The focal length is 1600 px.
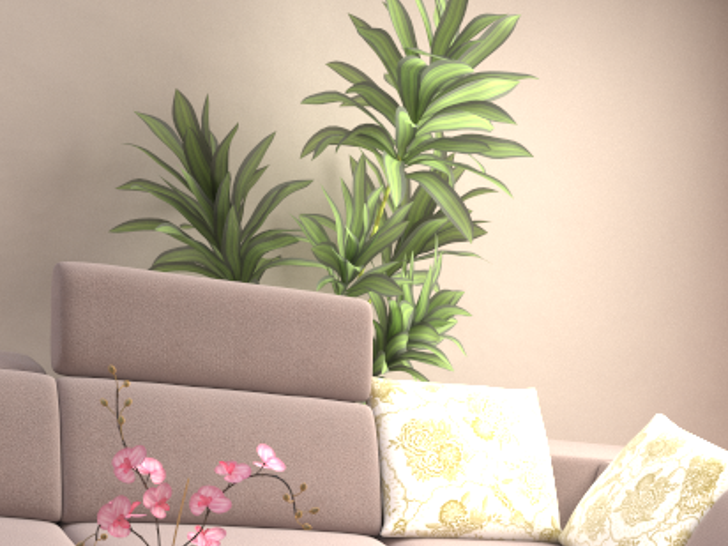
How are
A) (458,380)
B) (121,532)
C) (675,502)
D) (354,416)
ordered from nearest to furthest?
(121,532) < (675,502) < (354,416) < (458,380)

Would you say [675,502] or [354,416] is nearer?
[675,502]

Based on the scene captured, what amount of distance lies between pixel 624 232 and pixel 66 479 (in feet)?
7.86

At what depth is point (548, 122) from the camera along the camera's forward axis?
213 inches

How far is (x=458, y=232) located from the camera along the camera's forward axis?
16.2 ft

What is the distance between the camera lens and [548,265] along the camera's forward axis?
5458mm

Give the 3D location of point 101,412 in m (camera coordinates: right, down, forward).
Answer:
(-0.61, 0.33, 3.92)

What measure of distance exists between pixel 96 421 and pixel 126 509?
1527 millimetres

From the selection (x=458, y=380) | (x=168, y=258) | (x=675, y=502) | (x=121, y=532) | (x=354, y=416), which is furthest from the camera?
(x=458, y=380)

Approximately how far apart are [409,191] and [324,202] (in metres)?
0.27

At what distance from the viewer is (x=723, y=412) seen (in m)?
5.78

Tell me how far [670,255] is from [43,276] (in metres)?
2.08

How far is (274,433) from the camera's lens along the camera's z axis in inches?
160

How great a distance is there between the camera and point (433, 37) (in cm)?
453

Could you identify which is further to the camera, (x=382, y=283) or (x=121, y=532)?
(x=382, y=283)

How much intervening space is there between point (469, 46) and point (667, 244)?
4.88 feet

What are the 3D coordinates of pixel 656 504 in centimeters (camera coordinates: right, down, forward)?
(72, 55, 394)

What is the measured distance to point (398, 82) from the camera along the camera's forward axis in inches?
177

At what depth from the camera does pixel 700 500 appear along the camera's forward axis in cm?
388

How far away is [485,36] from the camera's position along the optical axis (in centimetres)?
463

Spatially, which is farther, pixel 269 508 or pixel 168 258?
pixel 168 258

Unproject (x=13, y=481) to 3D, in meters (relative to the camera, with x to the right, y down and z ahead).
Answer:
(-0.79, 0.47, 3.78)

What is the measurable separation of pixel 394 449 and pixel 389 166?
0.76 meters
